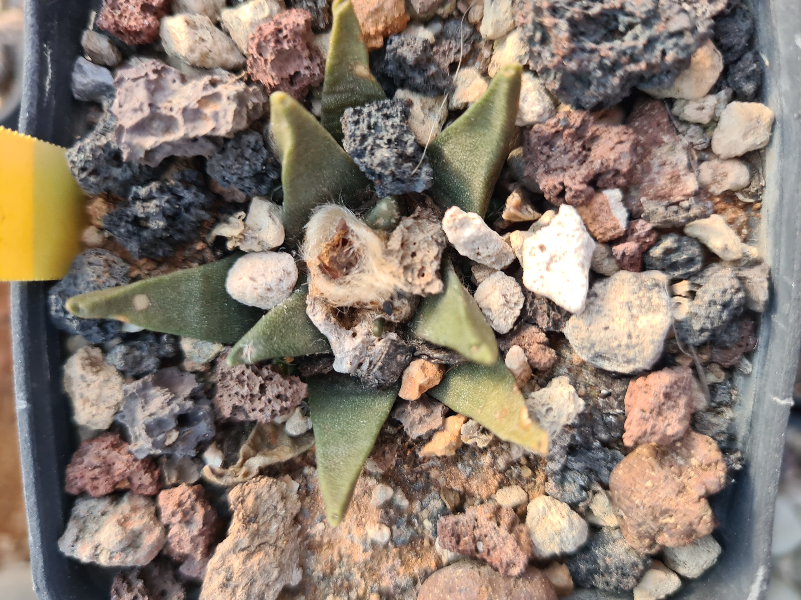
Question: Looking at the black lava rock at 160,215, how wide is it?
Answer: 1 centimetre

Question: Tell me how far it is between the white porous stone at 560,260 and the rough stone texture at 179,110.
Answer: 5 centimetres

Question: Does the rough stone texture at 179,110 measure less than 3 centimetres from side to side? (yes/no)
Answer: yes

